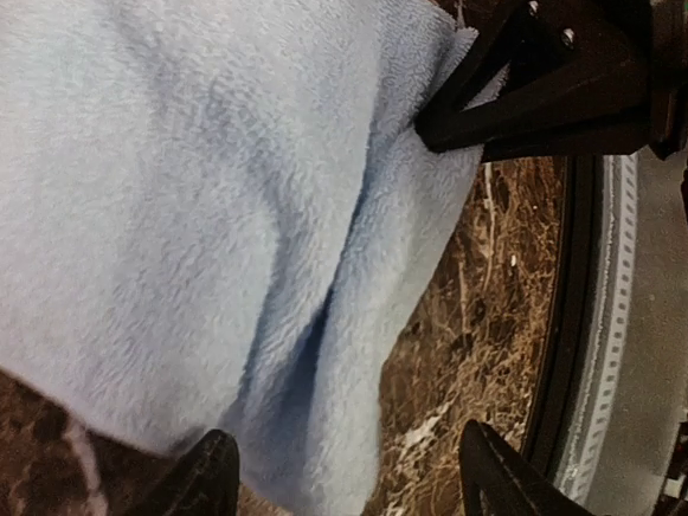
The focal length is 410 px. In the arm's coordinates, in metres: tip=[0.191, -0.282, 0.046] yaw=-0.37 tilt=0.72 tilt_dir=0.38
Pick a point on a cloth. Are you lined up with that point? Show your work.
Cloth: pixel (214, 211)
Going straight down, the gripper lands at: (316, 425)
Error right in the picture ~ -0.023 m
Error up in the picture ~ 0.061 m
Picture right, in the arm's axes = (cos(yaw), sin(yaw)) = (cos(-0.37), sin(-0.37)) = (0.932, -0.362)
Picture up, in the arm's axes = (-sin(yaw), cos(yaw)) = (0.362, 0.932)
Move = error right * picture right + error up * picture up = -0.023 * (0.932, -0.362) + 0.061 * (0.362, 0.932) = (0.001, 0.065) m
New position = tip + move = (0.191, -0.282) + (0.001, 0.065) = (0.192, -0.217) m
Length of the move = sqrt(0.001**2 + 0.065**2) = 0.065 m
Lined up (within 0.02 m)? 0.065 >= 0.02, so no
